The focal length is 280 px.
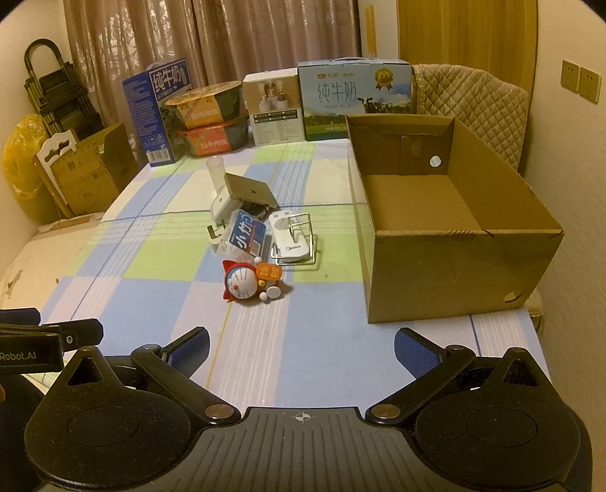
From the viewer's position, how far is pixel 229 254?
1.191 ft

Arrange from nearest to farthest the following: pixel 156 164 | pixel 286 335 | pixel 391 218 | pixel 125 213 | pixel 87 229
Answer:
pixel 286 335 < pixel 391 218 < pixel 125 213 < pixel 156 164 < pixel 87 229

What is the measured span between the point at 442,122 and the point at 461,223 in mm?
194

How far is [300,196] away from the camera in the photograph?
0.511 m

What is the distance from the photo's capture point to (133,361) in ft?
0.246

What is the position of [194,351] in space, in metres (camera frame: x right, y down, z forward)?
(-0.045, 0.037, 0.108)

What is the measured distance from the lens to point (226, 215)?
461 mm

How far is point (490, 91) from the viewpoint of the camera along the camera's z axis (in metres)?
0.596

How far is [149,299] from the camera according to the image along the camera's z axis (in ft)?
1.216

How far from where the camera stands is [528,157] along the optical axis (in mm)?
724

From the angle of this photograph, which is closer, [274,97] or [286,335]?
[286,335]

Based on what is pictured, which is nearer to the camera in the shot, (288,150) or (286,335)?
(286,335)

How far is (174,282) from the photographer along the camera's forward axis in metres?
0.391

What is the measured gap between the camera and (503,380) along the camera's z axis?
61 millimetres

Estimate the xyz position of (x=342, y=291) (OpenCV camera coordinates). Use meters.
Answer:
(0.049, 0.037, 0.350)

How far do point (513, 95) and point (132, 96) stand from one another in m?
1.097

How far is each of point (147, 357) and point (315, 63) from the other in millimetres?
704

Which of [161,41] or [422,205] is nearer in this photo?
[422,205]

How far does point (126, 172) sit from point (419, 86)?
1.350m

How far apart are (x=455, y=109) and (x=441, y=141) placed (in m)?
0.346

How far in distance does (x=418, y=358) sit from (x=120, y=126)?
5.041 ft

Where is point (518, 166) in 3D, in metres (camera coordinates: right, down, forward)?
(0.733, -0.325, 0.719)

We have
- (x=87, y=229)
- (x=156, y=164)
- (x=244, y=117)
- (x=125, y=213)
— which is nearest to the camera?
(x=125, y=213)
